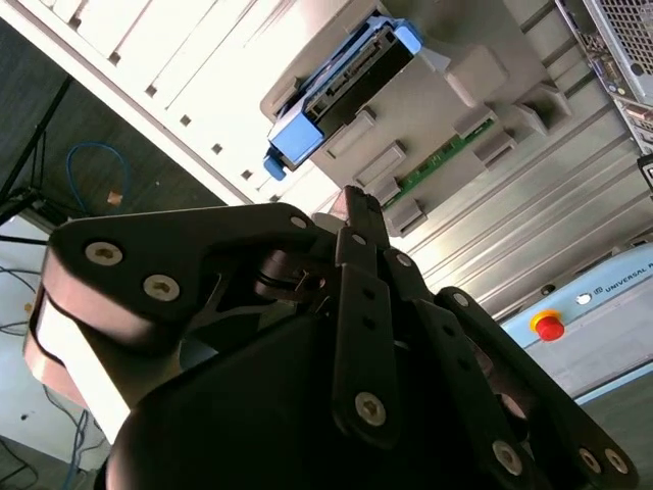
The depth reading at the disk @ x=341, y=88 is 235 mm.
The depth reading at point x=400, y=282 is 117 mm.
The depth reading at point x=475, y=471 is 66 mm.
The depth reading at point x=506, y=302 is 519 mm.
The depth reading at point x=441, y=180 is 423 mm.
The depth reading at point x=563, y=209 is 450 mm.
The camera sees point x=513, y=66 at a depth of 365 mm.
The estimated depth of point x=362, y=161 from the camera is 410 mm.
